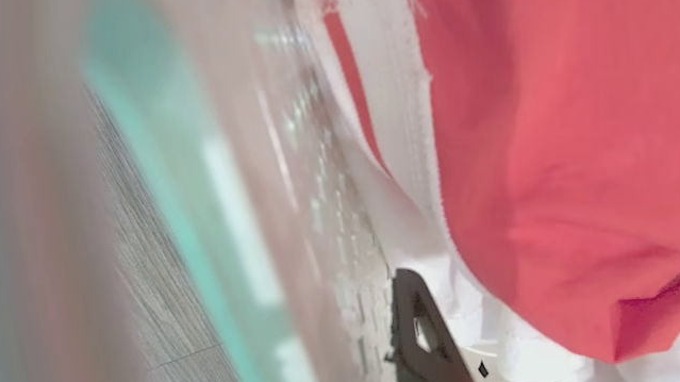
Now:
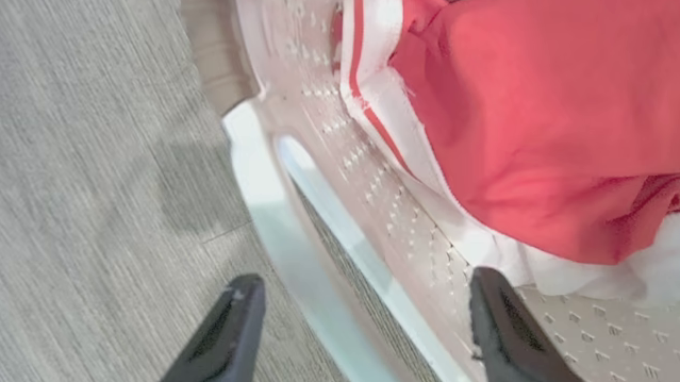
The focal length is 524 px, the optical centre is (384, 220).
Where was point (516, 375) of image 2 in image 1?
on the gripper
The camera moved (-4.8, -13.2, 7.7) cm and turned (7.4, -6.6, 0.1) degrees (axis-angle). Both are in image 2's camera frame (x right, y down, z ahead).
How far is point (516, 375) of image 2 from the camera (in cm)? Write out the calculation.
In image 1: it moves with the camera, so can't triangulate
Depth by eye ≈ 7.5 cm
